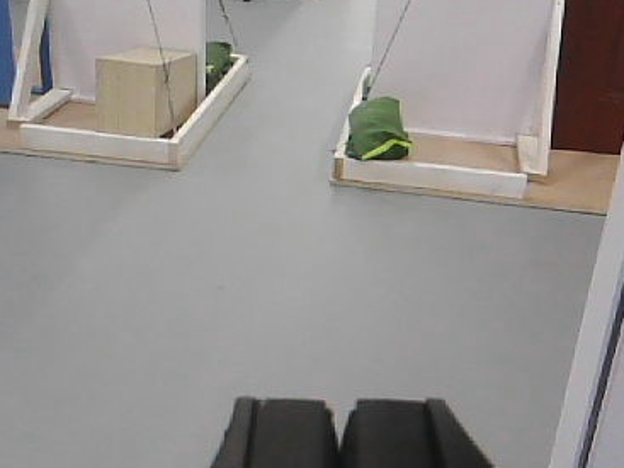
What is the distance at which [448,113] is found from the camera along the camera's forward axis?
2939 mm

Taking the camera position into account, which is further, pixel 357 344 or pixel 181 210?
pixel 181 210

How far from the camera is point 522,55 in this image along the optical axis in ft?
9.253

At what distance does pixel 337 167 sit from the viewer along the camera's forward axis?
2.607 meters

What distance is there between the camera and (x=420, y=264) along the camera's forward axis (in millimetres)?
2165

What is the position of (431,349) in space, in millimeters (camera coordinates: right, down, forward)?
(260, 254, 1835)

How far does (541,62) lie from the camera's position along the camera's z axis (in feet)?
9.232

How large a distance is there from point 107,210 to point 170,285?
456 mm

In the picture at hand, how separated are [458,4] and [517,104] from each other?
0.404 metres

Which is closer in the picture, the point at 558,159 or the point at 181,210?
the point at 181,210

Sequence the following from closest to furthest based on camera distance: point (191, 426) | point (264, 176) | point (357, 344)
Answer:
1. point (191, 426)
2. point (357, 344)
3. point (264, 176)

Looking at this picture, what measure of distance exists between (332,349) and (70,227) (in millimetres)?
858

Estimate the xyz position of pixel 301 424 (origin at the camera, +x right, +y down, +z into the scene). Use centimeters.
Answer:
(-0.1, 2.3, 10.3)

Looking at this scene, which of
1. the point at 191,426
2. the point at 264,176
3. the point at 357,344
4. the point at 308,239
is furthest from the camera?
the point at 264,176

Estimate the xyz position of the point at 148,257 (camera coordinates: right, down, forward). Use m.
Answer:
(-0.411, 0.060, 2.127)

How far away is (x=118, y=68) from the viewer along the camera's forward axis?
2615 mm

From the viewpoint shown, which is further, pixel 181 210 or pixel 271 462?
pixel 181 210

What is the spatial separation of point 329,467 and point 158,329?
1793 mm

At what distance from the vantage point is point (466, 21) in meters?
2.796

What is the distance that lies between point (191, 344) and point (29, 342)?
13.06 inches

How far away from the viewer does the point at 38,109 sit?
2.895 metres

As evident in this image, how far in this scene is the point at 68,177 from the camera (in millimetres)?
2533

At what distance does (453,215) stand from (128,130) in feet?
3.480
